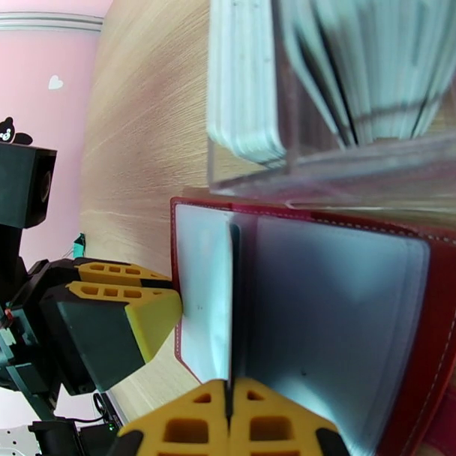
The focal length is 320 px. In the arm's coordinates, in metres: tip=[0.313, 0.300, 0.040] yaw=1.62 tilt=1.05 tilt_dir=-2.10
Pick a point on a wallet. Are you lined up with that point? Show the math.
Wallet: at (343, 312)
Spot straight below the gripper: (296, 369)
Gap right in the picture: about 0.019 m
Gap up in the picture: about 0.025 m
Picture right, in the arm's axes = (cos(yaw), sin(yaw)) = (cos(1.62), sin(1.62)) = (-0.049, 0.999)
Picture up, in the arm's axes = (-sin(yaw), cos(yaw)) = (-0.999, -0.049)
Move = gap right * picture right + gap up * picture up = 0.019 * (-0.049, 0.999) + 0.025 * (-0.999, -0.049) = (-0.026, 0.018) m
Goal = tip + move = (0.313, 0.300) + (-0.026, 0.018) = (0.287, 0.318) m
Distance to move = sqrt((-0.026)^2 + 0.018^2) = 0.032 m
Lined up (within 0.02 m)? 0.032 >= 0.02, so no
